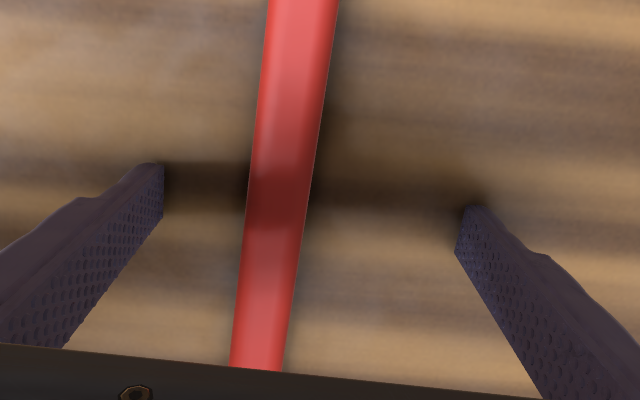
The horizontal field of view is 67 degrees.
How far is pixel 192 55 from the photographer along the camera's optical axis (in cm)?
18.6

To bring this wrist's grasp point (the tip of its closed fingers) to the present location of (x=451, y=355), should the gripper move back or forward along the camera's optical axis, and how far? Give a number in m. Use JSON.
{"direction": "forward", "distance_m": 0.027}

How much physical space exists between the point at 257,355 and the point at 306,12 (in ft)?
0.470

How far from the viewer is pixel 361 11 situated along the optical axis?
0.596ft

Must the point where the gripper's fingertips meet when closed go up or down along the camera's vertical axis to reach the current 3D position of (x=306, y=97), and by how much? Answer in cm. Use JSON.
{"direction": "up", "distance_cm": 4.2}

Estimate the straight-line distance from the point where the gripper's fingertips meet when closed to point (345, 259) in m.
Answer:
0.028

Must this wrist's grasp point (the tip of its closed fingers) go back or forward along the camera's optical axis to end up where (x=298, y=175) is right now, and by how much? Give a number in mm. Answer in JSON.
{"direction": "back", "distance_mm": 23}

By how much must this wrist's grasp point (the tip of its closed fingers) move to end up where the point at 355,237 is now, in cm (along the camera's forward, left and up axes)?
(0.5, -1.8, -1.2)

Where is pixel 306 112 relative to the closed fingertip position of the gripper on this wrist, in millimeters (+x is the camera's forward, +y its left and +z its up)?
(-31, 3, 37)

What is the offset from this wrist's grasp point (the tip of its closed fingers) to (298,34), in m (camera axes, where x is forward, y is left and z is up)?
(-0.041, 0.005, 0.062)

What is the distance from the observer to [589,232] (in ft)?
0.702

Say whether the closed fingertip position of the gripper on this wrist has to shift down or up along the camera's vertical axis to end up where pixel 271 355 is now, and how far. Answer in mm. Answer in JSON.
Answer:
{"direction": "down", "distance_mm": 64}

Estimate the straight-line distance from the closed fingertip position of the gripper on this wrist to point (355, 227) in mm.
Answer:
20

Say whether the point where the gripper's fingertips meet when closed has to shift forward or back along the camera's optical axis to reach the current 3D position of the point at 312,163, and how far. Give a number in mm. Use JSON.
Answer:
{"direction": "back", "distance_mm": 20}

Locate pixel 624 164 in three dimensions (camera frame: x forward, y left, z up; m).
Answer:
(0.203, -0.129, 0.015)

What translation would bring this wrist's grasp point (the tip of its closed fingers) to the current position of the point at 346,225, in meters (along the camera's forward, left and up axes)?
(0.003, -0.014, -0.007)

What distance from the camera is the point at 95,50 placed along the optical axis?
0.185m

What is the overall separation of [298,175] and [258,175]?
0.051 feet

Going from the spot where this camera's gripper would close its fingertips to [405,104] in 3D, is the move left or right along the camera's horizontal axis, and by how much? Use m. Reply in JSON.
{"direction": "right", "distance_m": 0.037}

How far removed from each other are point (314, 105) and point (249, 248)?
64 millimetres
